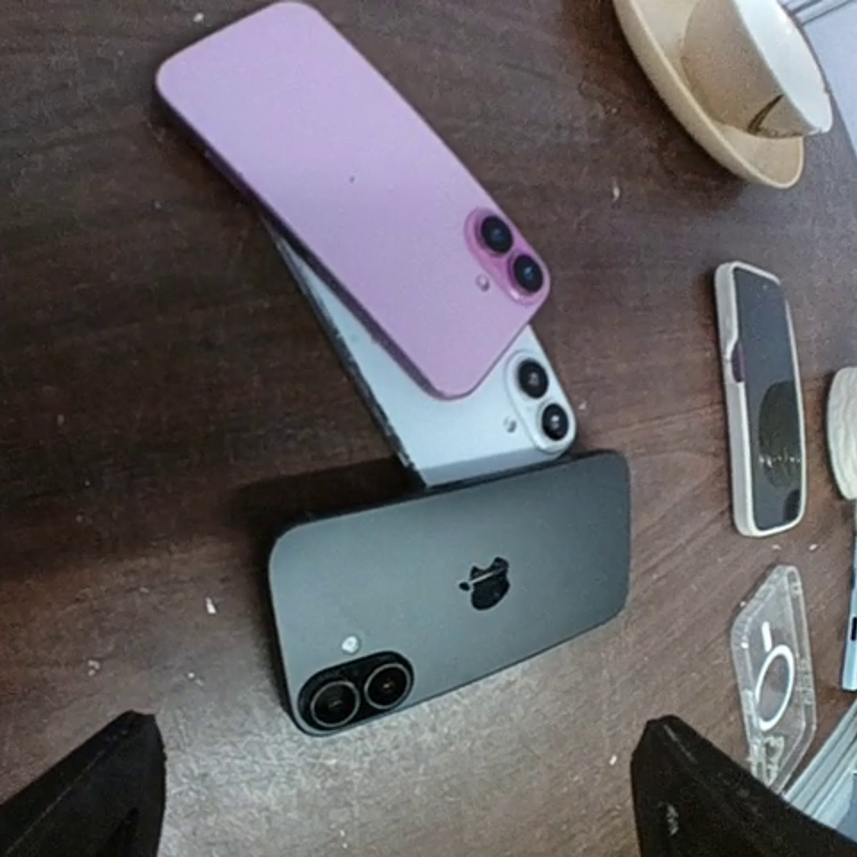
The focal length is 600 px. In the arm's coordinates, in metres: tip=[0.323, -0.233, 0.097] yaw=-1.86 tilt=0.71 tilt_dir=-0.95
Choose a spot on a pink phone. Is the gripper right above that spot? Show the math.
Pink phone: at (290, 111)
Spot straight below the gripper: (271, 659)
Offset right in the picture ≈ -0.005 m (measured in the arm's xy plane; from this camera angle, the point appears right of the landing spot)
Offset up in the picture ≈ 0.167 m
Picture right, in the arm's axes = (cos(yaw), sin(yaw)) = (cos(-1.86), sin(-1.86)) = (-0.285, -0.958)
Picture up, in the arm's axes = (-sin(yaw), cos(yaw)) = (0.958, -0.285)
Move = offset right × picture right + offset up × picture up = -0.005 × (-0.285, -0.958) + 0.167 × (0.958, -0.285) = (0.161, -0.043) m
Goal = tip + move = (0.323, -0.233) + (0.161, -0.043) = (0.484, -0.276) m
Distance to move = √(0.161² + (-0.043)²) = 0.167 m
Lined up (within 0.02 m)? 0.167 ≥ 0.02, so no
